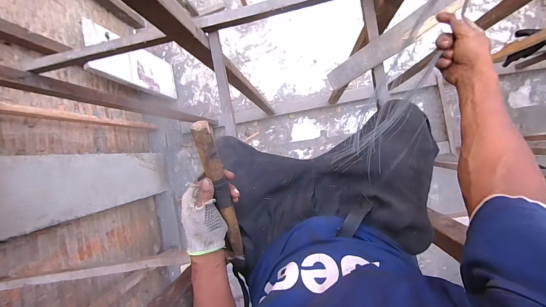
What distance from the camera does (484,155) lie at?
1.212 ft

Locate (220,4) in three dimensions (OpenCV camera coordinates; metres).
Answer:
(-0.535, -1.509, 2.491)

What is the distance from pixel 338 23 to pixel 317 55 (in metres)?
0.399

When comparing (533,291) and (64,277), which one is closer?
(533,291)

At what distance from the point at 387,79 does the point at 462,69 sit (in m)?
1.991

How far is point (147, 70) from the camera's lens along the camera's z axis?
7.575 feet

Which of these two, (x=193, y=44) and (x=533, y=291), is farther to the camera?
(x=193, y=44)

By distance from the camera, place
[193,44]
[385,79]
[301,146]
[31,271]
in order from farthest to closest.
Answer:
[301,146] → [385,79] → [31,271] → [193,44]

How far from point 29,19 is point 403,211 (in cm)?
240.4

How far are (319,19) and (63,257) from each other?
2945 mm

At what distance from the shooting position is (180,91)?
271.9 centimetres

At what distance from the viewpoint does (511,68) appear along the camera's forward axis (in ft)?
6.818

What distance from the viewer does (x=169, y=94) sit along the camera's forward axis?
8.811 ft

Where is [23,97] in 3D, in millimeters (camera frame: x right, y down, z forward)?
(-1607, -359, 1586)

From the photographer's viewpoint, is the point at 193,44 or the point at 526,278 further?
the point at 193,44

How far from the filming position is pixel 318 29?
98.97 inches

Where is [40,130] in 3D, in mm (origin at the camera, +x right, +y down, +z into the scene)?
(-1564, -157, 1659)

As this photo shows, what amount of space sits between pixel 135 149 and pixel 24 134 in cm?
98.8

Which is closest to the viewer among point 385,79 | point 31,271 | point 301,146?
point 31,271

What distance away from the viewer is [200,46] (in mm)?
741

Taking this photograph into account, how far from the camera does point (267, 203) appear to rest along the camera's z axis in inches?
21.73

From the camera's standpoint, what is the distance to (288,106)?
8.324 feet

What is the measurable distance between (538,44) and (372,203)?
5.693 feet
